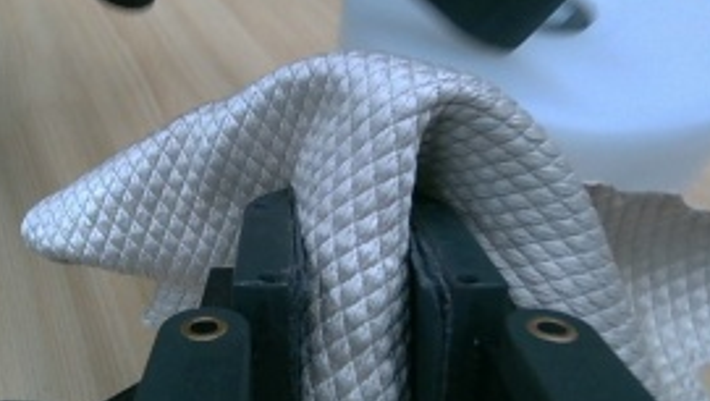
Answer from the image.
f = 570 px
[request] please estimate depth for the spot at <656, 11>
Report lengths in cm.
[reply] Its depth is about 12.2 centimeters.
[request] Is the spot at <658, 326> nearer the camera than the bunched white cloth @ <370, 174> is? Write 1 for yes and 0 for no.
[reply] 0
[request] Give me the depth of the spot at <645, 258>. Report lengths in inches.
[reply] I'd say 4.5 inches.
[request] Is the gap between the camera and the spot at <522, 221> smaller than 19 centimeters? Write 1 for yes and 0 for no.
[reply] 1
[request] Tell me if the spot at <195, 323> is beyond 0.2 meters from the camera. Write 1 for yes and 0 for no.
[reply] 0
